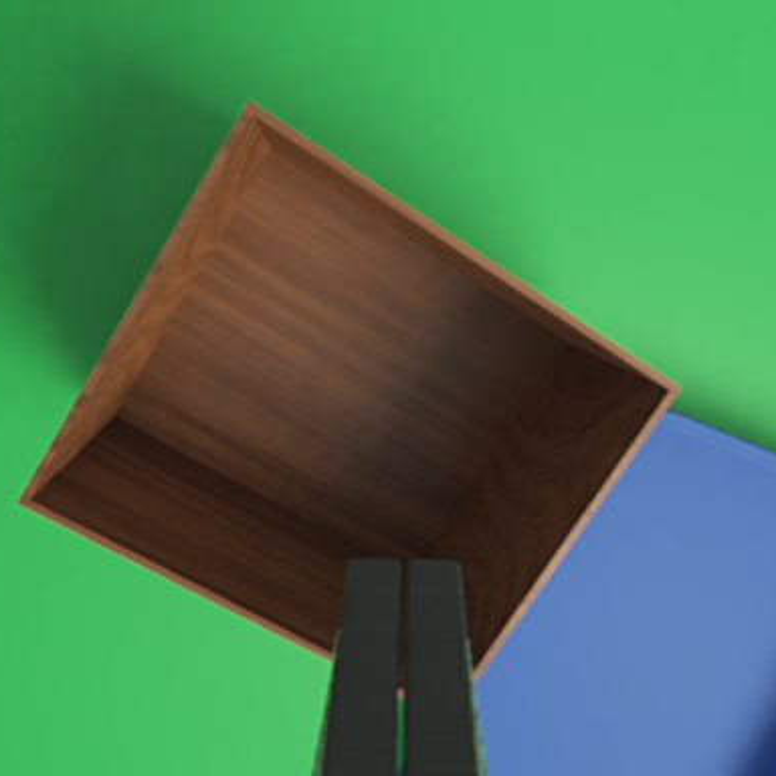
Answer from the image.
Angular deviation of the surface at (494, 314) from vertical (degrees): 89°
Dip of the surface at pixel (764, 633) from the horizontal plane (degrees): 0°
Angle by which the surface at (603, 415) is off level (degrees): 90°
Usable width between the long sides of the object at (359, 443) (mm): 86 mm
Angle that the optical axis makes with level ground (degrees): 76°
